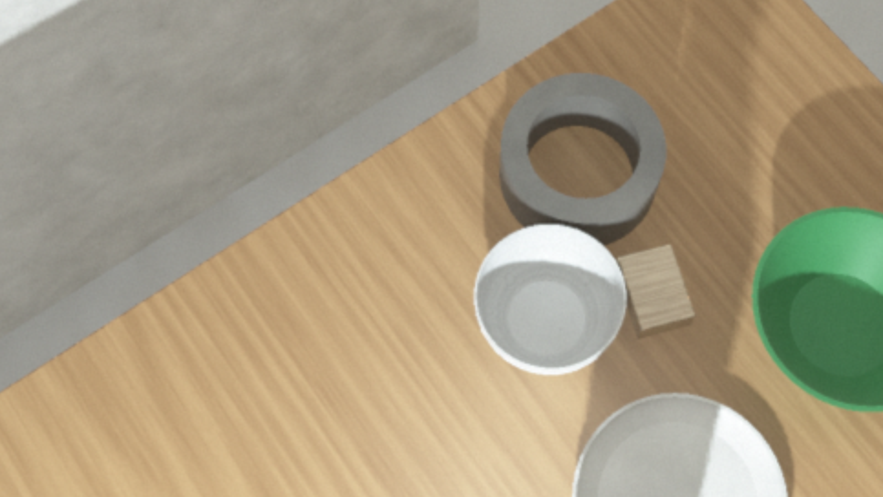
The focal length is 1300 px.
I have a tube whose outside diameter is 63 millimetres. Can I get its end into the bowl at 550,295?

yep

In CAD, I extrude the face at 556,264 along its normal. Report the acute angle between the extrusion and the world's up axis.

51 deg

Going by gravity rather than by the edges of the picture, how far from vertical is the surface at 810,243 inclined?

37 deg

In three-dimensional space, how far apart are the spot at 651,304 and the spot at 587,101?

145 millimetres

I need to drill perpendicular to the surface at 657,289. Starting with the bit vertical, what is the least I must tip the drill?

0 deg

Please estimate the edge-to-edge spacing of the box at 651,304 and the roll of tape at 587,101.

17 millimetres

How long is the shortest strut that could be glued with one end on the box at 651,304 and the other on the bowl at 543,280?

12 millimetres

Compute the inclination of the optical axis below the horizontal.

70 deg

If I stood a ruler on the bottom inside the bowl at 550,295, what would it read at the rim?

45 millimetres

